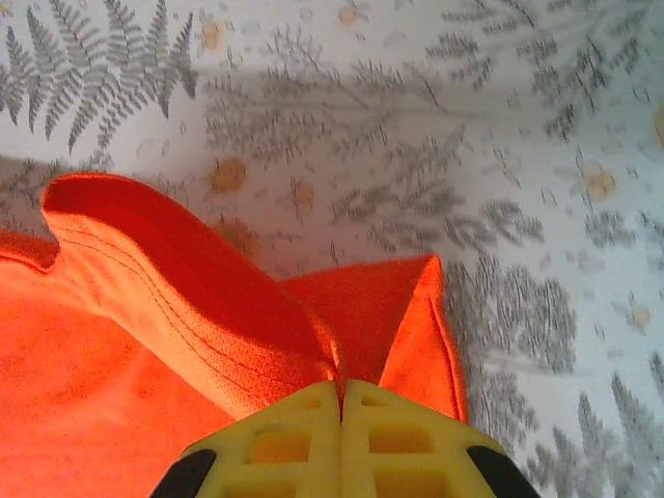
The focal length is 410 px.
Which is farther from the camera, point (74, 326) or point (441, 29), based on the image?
point (74, 326)

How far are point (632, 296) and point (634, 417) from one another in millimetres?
58

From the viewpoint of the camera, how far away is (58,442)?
245 millimetres

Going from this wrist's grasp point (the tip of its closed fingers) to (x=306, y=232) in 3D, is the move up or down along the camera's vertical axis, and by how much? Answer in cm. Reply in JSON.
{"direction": "up", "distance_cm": 4.4}

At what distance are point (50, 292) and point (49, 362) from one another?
0.045 m

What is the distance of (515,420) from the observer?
20.0 centimetres

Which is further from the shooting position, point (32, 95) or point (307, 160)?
point (32, 95)

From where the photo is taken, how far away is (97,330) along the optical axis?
0.767 feet

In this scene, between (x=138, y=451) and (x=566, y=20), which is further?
(x=138, y=451)

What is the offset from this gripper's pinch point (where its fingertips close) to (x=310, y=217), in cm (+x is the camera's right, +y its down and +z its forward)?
(-1.4, -5.2, 12.5)

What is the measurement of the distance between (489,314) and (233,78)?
0.187 metres

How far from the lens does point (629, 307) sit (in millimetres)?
191

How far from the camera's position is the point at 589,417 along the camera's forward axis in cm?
19.4

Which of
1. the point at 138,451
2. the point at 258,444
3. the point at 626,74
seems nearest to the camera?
the point at 258,444

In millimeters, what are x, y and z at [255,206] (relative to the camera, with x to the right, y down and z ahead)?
(-44, -23, 224)

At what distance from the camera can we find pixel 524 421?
200mm

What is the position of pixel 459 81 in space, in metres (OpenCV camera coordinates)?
(0.063, -0.085, 0.204)

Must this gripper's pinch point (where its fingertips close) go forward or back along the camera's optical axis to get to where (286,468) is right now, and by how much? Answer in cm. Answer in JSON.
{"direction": "back", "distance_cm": 3.4}

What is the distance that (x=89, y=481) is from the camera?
0.242m

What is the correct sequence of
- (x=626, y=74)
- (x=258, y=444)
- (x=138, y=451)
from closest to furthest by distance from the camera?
(x=258, y=444) → (x=626, y=74) → (x=138, y=451)

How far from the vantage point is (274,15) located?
22.1 cm

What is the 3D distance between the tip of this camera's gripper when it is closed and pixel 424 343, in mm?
110

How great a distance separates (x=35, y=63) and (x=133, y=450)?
9.58 inches

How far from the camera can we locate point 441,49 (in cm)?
20.6

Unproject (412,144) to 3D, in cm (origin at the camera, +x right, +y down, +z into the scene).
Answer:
(4.0, -5.4, 20.9)

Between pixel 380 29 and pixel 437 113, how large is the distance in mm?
54

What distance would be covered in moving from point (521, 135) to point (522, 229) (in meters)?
0.047
